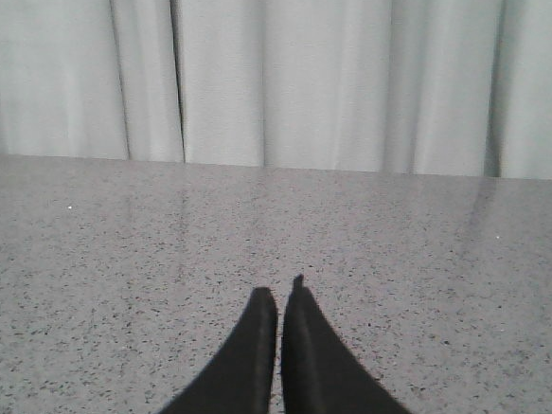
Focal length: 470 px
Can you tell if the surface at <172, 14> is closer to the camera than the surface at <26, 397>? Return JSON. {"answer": false}
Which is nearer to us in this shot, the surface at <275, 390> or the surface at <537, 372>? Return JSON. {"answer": "surface at <275, 390>"}
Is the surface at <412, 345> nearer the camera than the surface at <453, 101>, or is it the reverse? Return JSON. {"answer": "surface at <412, 345>"}
